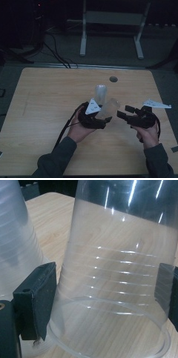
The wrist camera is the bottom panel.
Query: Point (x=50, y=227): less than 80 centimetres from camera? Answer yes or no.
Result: Yes.
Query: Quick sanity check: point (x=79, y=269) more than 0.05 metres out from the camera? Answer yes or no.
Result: Yes.
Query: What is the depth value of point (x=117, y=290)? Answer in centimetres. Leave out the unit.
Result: 7.7
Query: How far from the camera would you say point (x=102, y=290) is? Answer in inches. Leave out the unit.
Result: 3.1
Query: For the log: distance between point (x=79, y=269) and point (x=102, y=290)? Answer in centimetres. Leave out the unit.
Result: 1.6
